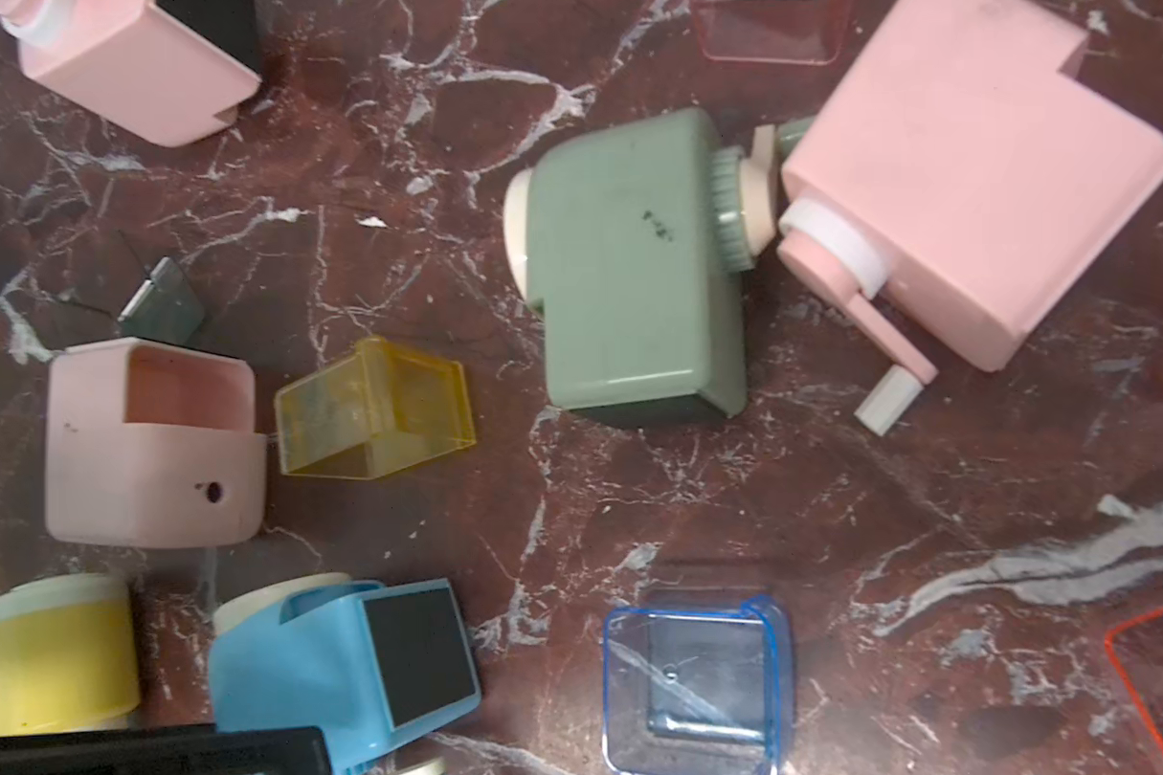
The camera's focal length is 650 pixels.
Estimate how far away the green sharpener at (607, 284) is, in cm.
19.6
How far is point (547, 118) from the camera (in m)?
0.261
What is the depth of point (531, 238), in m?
0.196
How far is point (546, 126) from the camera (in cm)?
26.1
